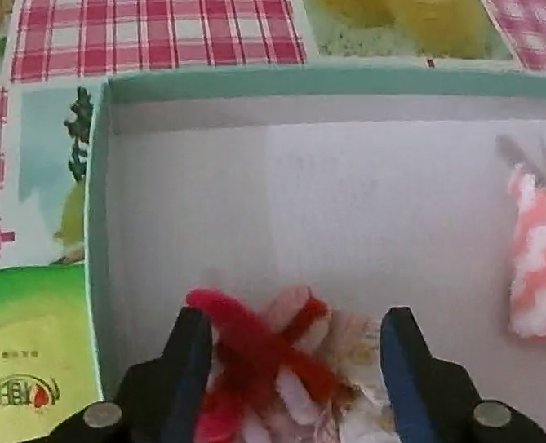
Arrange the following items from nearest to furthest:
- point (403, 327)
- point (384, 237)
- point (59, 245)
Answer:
point (403, 327) → point (59, 245) → point (384, 237)

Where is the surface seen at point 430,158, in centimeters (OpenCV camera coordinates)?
(6.4, -2.5, 19.5)

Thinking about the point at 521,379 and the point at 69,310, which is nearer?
the point at 69,310

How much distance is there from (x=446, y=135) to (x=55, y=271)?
160mm

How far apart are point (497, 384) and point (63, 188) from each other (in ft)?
0.555

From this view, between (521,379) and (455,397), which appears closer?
(455,397)

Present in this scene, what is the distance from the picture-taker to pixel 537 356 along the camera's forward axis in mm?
170

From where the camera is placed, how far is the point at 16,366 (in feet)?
0.381

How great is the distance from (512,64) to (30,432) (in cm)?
26.5

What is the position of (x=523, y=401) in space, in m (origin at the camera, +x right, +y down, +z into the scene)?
(0.093, 0.069, 0.162)

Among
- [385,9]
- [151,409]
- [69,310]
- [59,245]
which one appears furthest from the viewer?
[385,9]

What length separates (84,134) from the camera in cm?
17.2

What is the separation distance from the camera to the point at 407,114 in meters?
0.196

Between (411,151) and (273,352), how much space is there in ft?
0.351

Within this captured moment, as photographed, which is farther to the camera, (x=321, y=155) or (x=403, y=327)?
(x=321, y=155)

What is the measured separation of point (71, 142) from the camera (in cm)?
17.0

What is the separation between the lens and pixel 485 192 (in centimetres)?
19.5

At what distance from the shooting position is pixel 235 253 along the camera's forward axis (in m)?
0.164

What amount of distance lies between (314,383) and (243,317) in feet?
0.083

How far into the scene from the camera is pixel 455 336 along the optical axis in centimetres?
16.7

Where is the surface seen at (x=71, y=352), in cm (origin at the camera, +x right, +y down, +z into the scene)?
(-5.3, 3.5, 12.1)

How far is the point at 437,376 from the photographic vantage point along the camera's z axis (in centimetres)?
8.8

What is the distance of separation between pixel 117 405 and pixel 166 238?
0.274 ft
